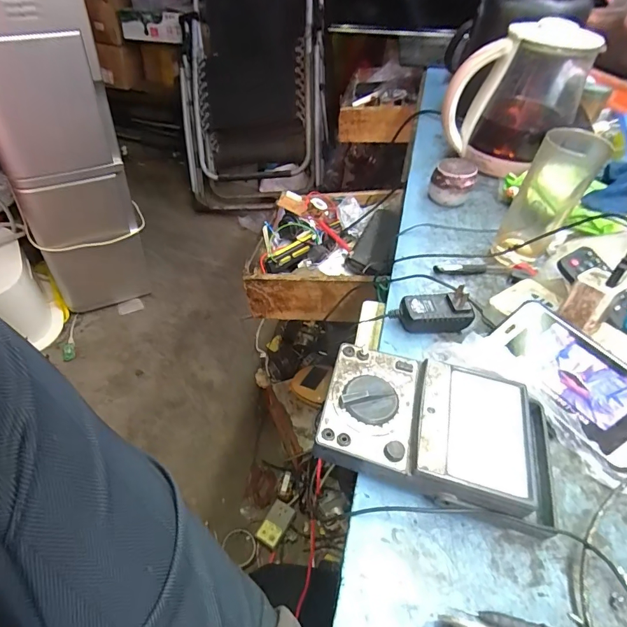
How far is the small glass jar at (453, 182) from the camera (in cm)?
61.8
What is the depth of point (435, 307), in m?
0.428
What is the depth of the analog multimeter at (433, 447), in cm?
35.3
